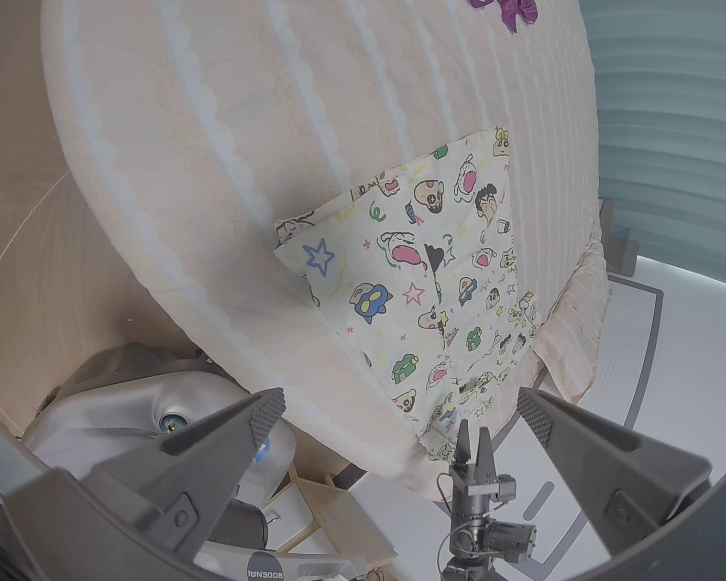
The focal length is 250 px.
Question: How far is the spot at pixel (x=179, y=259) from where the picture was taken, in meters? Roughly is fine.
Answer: 0.16 meters from the camera.

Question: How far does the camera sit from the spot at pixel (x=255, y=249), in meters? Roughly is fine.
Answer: Maybe 0.18 meters.

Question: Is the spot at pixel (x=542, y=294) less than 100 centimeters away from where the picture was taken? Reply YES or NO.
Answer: YES

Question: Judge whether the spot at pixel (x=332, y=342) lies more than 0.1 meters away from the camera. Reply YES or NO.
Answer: YES

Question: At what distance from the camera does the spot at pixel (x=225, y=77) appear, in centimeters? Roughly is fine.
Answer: The depth is 13 centimeters.

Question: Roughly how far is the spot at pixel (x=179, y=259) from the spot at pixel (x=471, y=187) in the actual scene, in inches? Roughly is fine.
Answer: Just about 12 inches.

